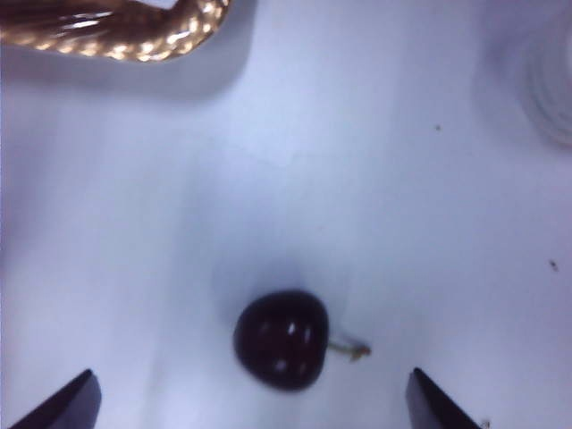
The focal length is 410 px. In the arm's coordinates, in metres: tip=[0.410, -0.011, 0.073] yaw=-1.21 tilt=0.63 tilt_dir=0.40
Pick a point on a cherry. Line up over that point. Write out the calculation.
Cherry: pixel (281, 340)
Going straight down, the gripper lands at: (261, 350)
Offset right in the picture ≈ 0.006 m
Offset up in the picture ≈ 0.003 m
Picture right, in the arm's axes = (cos(yaw), sin(yaw)) = (cos(-1.21), sin(-1.21)) = (0.353, -0.936)
Picture up, in the arm's axes = (-sin(yaw), cos(yaw)) = (0.936, 0.353)
Move = offset right × picture right + offset up × picture up = 0.006 × (0.353, -0.936) + 0.003 × (0.936, 0.353) = (0.005, -0.005) m
Goal = tip + move = (0.410, -0.011) + (0.005, -0.005) = (0.415, -0.016) m
Distance to move = √(0.005² + (-0.005)²) = 0.007 m
Lined up to begin with (within 0.02 m)? 0.007 < 0.02, so yes
